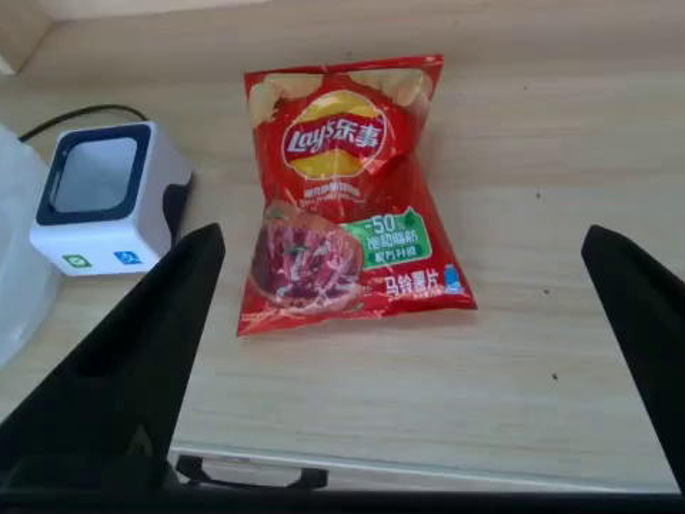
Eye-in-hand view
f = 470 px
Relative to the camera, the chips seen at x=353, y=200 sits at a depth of 0.34 metres.
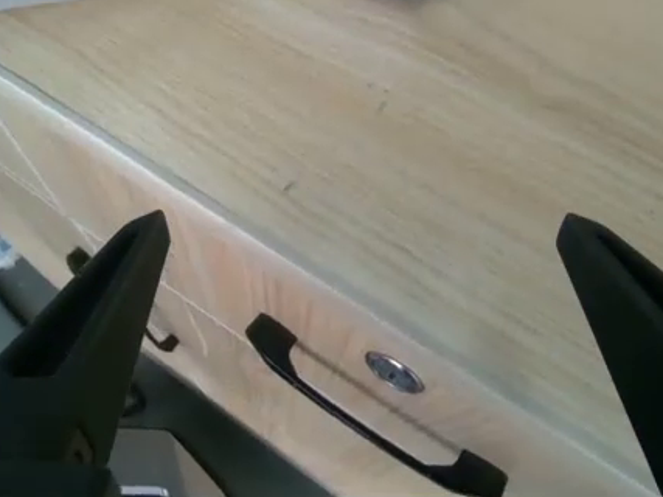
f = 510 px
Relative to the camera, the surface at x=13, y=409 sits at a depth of 0.07 metres.
